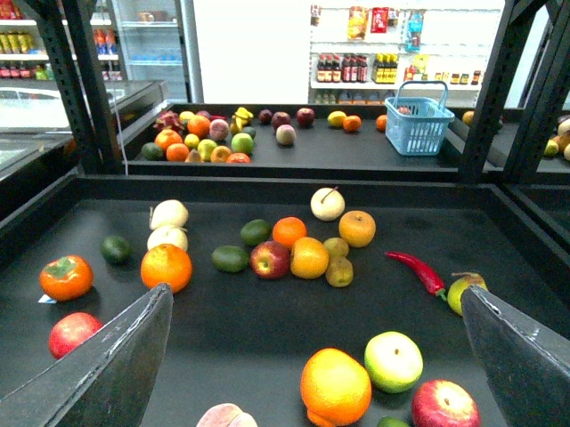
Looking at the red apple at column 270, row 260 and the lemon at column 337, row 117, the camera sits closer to the red apple.
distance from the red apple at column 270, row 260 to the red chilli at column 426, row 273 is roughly 316 millimetres
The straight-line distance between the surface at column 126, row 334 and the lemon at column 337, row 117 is 1601 millimetres.
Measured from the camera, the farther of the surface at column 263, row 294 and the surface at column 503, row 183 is the surface at column 503, row 183.
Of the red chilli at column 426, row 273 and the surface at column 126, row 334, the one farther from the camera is the red chilli at column 426, row 273.
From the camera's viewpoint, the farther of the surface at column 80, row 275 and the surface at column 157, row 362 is the surface at column 80, row 275.
